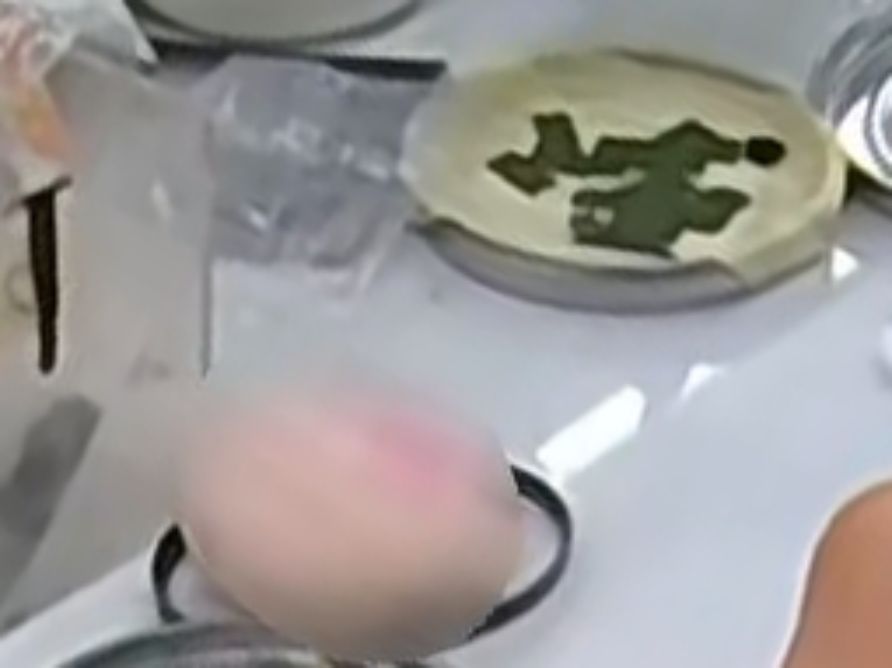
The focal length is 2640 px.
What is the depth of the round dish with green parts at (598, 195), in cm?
49.6
